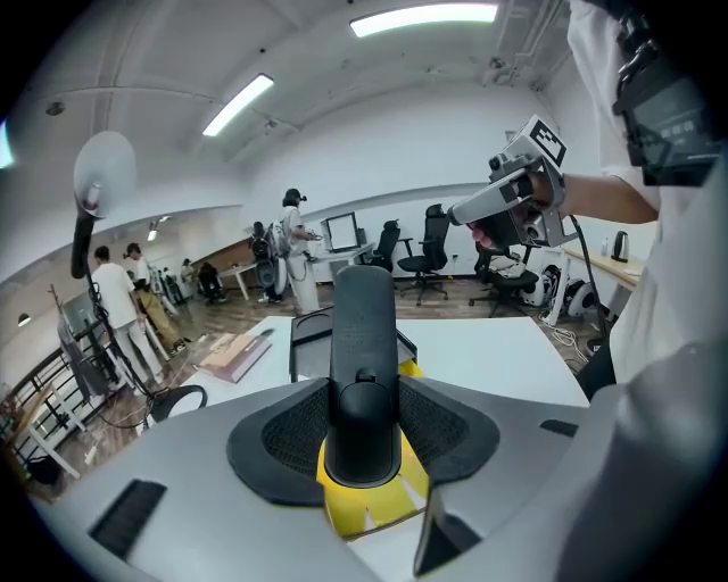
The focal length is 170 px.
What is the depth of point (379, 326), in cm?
10.7
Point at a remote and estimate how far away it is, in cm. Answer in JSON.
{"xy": [364, 341], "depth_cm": 10.3}
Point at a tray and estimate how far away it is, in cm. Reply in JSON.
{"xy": [307, 332], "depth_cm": 35.9}
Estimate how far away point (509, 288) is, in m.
1.286
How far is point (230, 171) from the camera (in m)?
2.508
